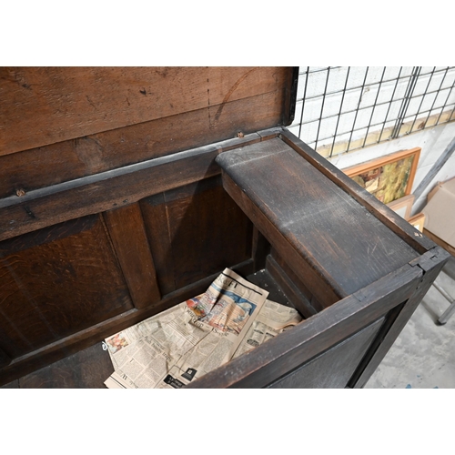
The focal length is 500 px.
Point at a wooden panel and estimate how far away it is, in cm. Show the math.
Pixel: (311, 220)
Opposite edges: (224, 153), (380, 277)
Size in pixels = sqrt((380 - 224)^2 + (277 - 153)^2) = 199 px
True size: about 39.0 cm
Depth = focal length * true size / size in pixels = 500 * 39.0 / 199 = 98.0 cm
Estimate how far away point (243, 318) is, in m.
1.322
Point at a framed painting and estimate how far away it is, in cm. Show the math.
Pixel: (388, 175)
Opposite edges: (354, 180), (416, 167)
Size in pixels = sqrt((416 - 354)^2 + (180 - 167)^2) = 63 px
True size: about 21.4 cm
Depth = focal length * true size / size in pixels = 500 * 21.4 / 63 = 169.8 cm
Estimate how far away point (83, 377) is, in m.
1.251
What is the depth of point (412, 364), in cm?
150.8
